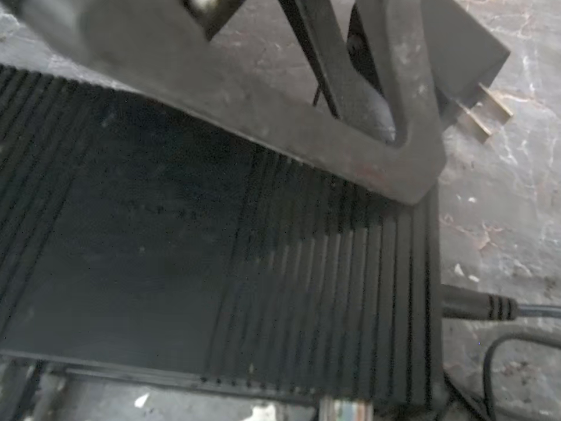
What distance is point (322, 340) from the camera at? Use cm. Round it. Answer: 9cm.
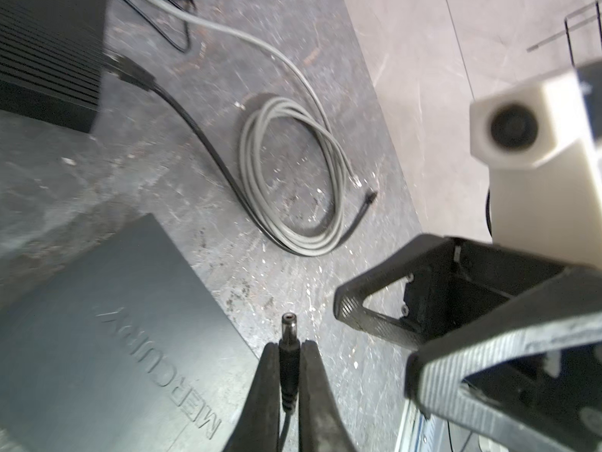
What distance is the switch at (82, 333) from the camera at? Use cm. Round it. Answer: 13cm.
